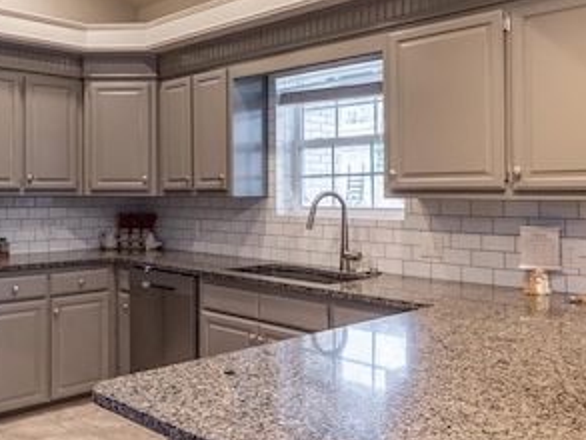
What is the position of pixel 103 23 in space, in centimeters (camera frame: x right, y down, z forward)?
(-142, -146, 453)

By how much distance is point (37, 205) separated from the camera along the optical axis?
431 centimetres

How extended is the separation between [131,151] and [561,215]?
2642mm

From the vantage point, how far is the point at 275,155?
4.08 m

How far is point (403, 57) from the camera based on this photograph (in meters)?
3.01

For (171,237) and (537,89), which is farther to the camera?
(171,237)

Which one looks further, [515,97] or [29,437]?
[29,437]

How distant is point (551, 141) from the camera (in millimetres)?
2596

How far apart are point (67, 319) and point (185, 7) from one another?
92.1 inches

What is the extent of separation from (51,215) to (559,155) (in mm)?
3297

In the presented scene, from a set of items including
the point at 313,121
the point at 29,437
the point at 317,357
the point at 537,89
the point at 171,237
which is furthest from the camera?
the point at 171,237

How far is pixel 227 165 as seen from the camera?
152 inches

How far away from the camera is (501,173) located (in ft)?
8.99

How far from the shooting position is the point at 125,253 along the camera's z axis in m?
4.43

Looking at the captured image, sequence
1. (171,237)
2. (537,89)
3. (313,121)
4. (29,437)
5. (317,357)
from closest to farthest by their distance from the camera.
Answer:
(317,357) < (537,89) < (29,437) < (313,121) < (171,237)

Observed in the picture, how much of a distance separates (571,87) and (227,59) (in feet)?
6.63

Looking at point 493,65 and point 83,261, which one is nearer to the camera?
point 493,65

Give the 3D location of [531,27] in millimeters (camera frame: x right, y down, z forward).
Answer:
(917, -762, 2628)

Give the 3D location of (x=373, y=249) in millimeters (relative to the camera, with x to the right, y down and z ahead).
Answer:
(417, 155, 3568)

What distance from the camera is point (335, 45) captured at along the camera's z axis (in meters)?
3.32

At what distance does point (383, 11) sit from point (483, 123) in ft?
2.53

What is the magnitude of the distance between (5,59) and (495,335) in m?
3.29

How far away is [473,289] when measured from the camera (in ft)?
9.92
